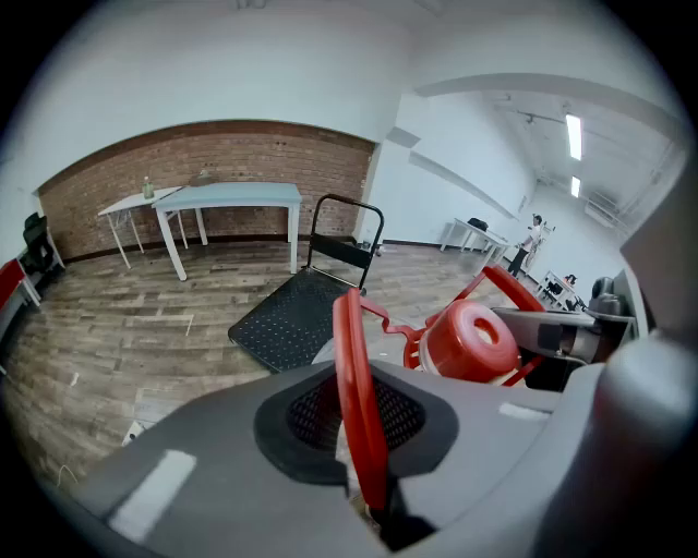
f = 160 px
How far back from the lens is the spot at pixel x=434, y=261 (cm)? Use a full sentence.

From where the picture was taken, the spot at pixel x=434, y=261 is about 258.1 centimetres away.

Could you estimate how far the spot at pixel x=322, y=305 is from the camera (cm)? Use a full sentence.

The spot at pixel x=322, y=305 lies at roughly 110.2 centimetres from the camera.

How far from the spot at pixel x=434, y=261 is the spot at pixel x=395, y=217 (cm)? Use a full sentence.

The estimated distance from the spot at pixel x=434, y=261 to the spot at pixel x=395, y=217 is 100.6 centimetres.

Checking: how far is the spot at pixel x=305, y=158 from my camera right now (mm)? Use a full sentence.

The z-distance from the camera to the spot at pixel x=305, y=158 is 1527 millimetres.

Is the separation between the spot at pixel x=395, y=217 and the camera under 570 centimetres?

Yes.

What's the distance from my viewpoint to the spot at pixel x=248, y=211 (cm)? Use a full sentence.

Seen from the camera, the spot at pixel x=248, y=211 lies at a depth of 164.9 centimetres.

